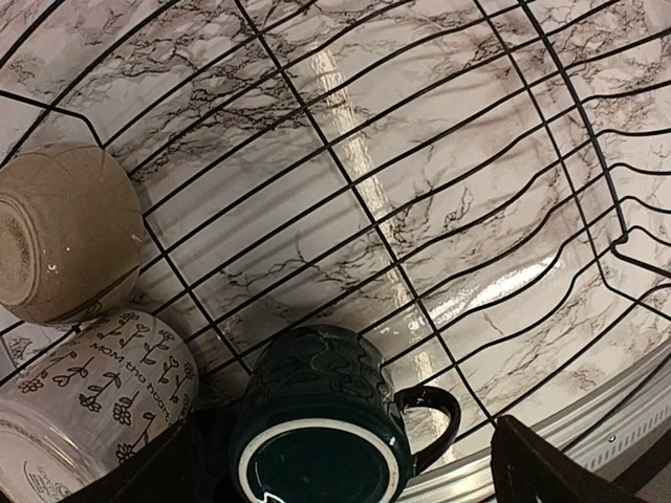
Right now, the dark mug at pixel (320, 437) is 4 centimeters from the gripper tips.
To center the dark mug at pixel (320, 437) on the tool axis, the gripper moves 1 centimeter left and 3 centimeters down.
